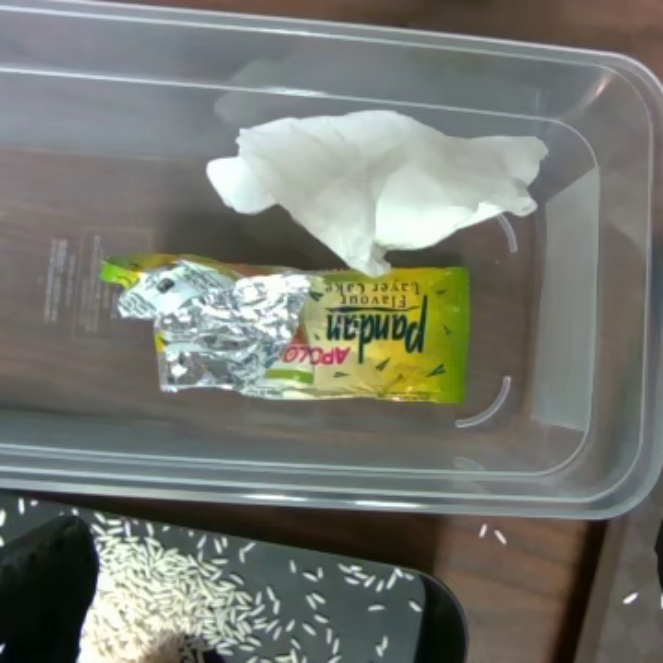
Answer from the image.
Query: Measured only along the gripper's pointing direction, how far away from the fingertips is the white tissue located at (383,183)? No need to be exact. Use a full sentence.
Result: In the gripper's forward direction, the gap from the tips to the white tissue located at (383,183) measures 5 in.
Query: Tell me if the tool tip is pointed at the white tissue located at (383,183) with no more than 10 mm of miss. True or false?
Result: False.
